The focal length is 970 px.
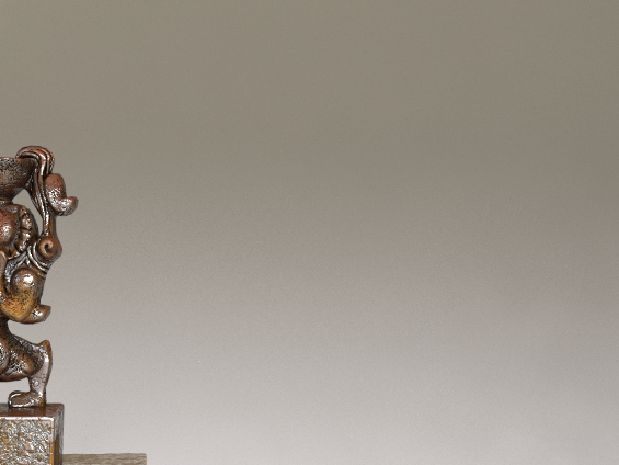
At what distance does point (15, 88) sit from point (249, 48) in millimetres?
683

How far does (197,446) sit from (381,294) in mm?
677

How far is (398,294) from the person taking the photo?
2.85 meters

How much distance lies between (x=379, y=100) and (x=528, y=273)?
67 centimetres

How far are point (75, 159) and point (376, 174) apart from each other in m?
0.87

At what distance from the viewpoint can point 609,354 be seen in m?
2.95

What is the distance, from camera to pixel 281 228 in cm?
281

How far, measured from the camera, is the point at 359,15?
9.45ft

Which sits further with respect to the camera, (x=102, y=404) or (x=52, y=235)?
(x=102, y=404)

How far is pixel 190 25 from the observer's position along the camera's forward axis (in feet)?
9.18

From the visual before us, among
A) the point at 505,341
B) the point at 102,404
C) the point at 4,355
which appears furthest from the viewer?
the point at 505,341

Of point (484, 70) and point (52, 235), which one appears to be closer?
point (52, 235)

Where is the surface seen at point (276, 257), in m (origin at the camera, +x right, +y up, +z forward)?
(-0.10, -0.07, 2.80)

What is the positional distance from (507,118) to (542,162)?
17 centimetres

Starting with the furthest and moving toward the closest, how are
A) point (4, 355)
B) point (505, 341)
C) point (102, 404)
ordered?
point (505, 341)
point (102, 404)
point (4, 355)

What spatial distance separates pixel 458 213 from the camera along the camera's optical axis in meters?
2.90

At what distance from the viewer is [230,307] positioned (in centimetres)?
277

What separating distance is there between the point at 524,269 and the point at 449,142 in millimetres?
431

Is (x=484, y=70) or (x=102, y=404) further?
(x=484, y=70)

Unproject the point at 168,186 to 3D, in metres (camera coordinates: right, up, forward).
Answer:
(-0.41, 0.13, 2.76)

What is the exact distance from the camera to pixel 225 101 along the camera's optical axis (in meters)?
2.80

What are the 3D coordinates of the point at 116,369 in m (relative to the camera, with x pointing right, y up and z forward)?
(-0.54, -0.38, 2.71)

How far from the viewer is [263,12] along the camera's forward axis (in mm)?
2834
